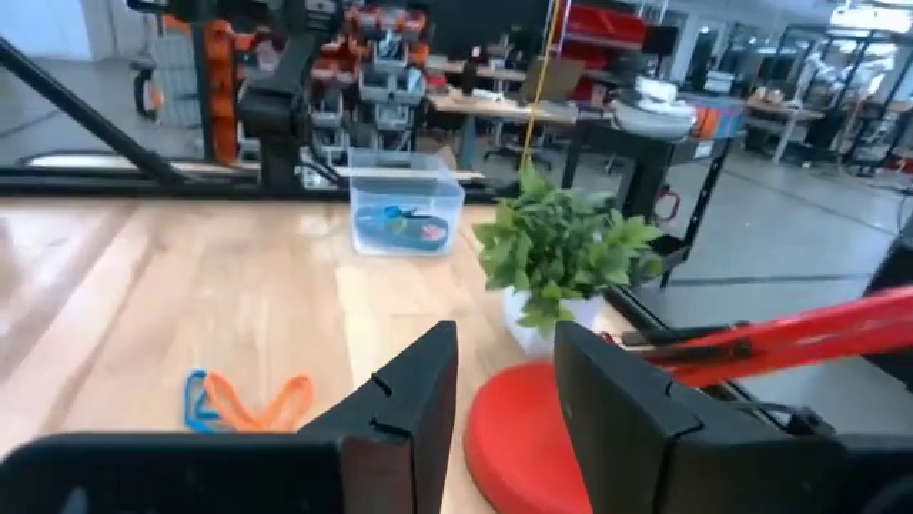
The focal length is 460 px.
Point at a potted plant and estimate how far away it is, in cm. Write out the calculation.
Pixel: (565, 249)
Opposite edges: (518, 195), (602, 303)
Size in the image = √((602 - 518)² + (303 - 195)²) = 137 px
Physical size ≈ 11.2 cm
Depth = focal length × physical size / size in the image = 460 × 11.2 / 137 = 37.6 cm
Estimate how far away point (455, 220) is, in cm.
56.1
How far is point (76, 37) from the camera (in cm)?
440.0
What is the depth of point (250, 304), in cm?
42.5
